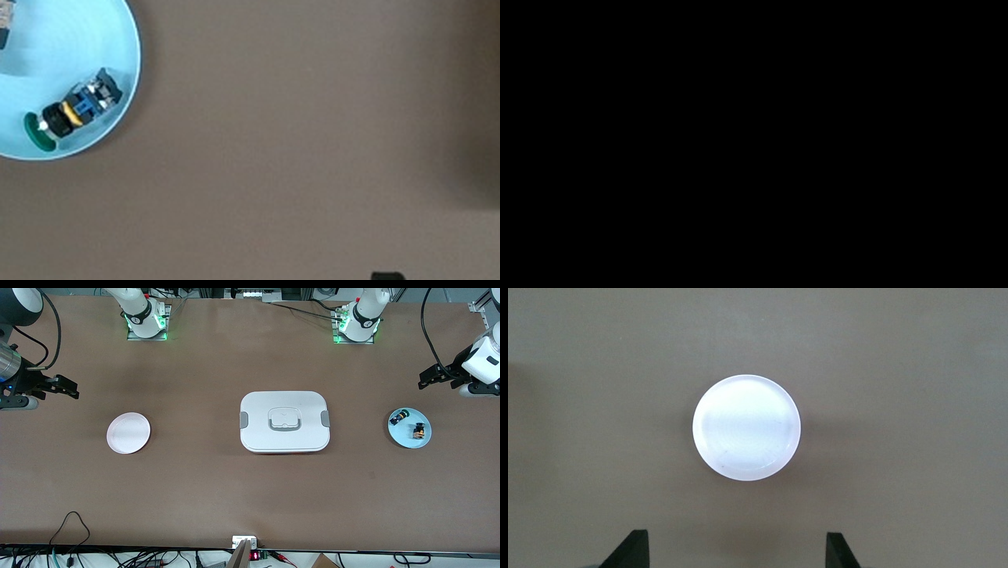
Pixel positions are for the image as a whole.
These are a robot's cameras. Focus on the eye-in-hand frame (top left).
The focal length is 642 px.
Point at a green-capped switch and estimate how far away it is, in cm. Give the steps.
Location: (78, 107)
Opposite edges: (30, 138), (117, 85)
Size in the image = √((117 − 30)² + (138 − 85)²) = 102 px
True size ≈ 8.5 cm
Distance from the camera = focal length × true size / size in the image = 642 × 8.5 / 102 = 53.5 cm
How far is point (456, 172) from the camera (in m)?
0.56
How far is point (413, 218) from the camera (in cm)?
57.3
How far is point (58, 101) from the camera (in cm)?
55.6
